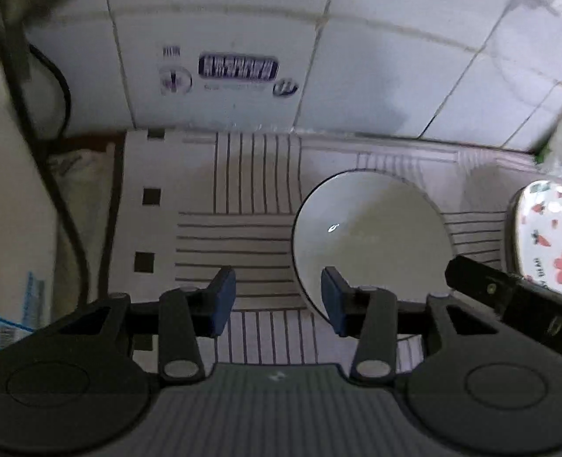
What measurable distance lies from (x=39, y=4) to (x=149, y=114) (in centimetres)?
15.2

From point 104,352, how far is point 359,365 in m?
0.06

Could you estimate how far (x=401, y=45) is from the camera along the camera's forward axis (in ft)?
0.73

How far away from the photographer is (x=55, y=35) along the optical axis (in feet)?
0.55

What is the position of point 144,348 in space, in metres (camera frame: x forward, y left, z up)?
(0.205, 0.093, -0.085)

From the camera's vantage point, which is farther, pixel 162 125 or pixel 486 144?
pixel 486 144

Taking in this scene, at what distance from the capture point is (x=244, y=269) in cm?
24.3

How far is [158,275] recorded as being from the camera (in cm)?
22.9

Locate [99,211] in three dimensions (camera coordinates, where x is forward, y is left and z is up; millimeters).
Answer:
(238, 145, 11)

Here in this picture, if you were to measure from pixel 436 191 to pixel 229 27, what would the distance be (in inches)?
9.47

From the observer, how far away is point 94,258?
0.22 metres

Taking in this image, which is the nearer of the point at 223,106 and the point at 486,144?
the point at 223,106

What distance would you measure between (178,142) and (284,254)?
131mm

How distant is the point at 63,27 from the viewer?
163mm

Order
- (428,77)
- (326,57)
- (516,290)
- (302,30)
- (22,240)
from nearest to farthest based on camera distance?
(516,290) → (22,240) → (302,30) → (326,57) → (428,77)

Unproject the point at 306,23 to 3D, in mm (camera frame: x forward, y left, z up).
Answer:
(200, -18, 143)

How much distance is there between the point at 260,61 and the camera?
0.23 metres

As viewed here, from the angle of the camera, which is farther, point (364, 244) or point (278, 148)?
point (278, 148)

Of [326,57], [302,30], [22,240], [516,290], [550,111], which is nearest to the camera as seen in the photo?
[516,290]

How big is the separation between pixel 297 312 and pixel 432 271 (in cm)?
10.2

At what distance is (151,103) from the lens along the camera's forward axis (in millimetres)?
252

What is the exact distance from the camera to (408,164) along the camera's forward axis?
1.008ft

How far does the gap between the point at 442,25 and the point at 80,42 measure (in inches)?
10.95
